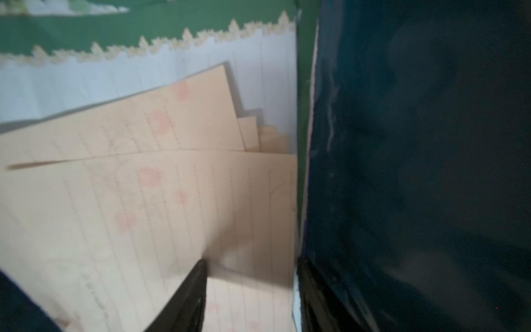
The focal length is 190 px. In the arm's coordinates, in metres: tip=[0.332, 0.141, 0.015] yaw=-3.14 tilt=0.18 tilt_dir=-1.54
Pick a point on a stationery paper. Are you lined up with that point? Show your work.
Stationery paper: pixel (143, 200)
Going straight down, the gripper lands at: (256, 263)
Error right in the picture ≈ -0.053 m
Error up in the picture ≈ 0.034 m
Picture right, in the arm's axes = (cos(yaw), sin(yaw)) = (cos(-3.14), sin(-3.14)) = (-1.000, -0.002)
Picture up, in the arm's axes = (-sin(yaw), cos(yaw)) = (0.002, -1.000)
Move = error right * picture right + error up * picture up = -0.053 * (-1.000, -0.002) + 0.034 * (0.002, -1.000) = (0.053, -0.034) m
Goal = tip + move = (0.332, 0.141) + (0.053, -0.034) = (0.385, 0.107) m
Distance to move = sqrt(0.053^2 + (-0.034)^2) = 0.063 m
Lined up (within 0.02 m)? 0.063 >= 0.02, so no
